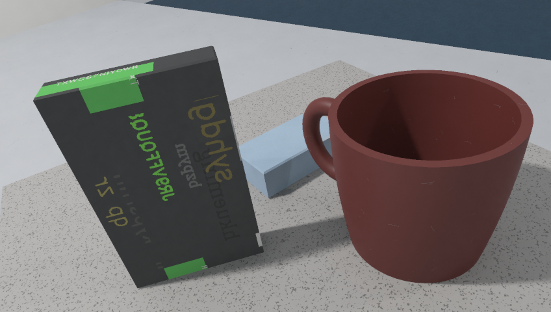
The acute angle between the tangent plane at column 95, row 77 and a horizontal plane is 0°.
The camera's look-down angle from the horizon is 35°.
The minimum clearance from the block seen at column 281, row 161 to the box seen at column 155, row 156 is 2.9 cm.
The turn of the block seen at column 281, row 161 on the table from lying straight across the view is 36°.
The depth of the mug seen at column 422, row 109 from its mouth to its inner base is 6.5 cm.
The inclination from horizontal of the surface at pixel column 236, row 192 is 90°.
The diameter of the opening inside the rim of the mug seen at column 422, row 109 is 7.3 cm.
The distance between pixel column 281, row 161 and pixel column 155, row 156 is 9.4 cm.
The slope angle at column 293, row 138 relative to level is 0°.
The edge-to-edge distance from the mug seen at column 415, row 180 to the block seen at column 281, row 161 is 1.3 cm.
